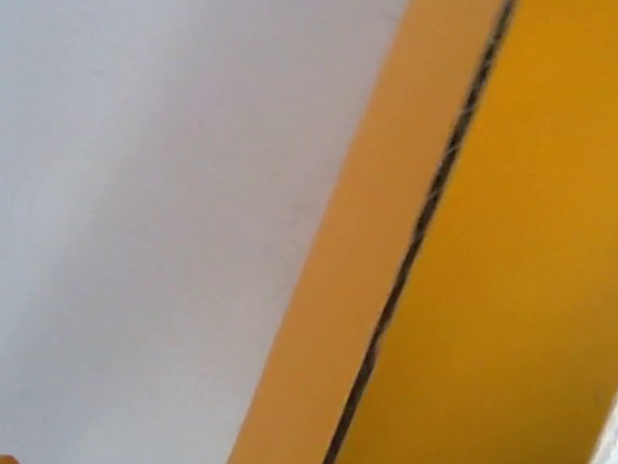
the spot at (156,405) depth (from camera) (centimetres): 20.6
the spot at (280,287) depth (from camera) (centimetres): 20.1
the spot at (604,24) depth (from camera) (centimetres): 9.7
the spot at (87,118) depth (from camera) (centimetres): 21.4
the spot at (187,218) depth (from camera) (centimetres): 20.7
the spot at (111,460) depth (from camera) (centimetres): 20.7
